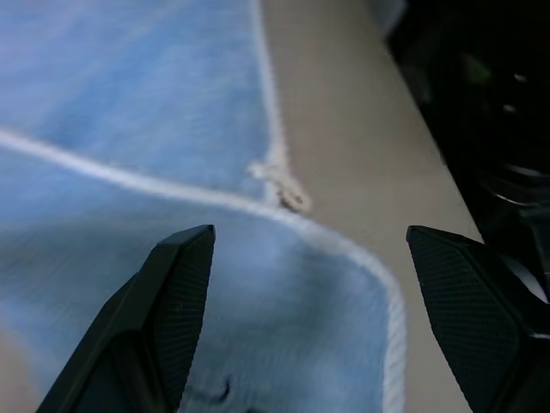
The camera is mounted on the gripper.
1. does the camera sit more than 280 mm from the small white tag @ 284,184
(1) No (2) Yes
1
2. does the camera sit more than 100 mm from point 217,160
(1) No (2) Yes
2
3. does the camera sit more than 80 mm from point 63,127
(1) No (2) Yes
2
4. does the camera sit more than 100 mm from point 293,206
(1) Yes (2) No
1
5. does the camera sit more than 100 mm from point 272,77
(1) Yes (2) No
1
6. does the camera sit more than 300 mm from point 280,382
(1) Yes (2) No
2
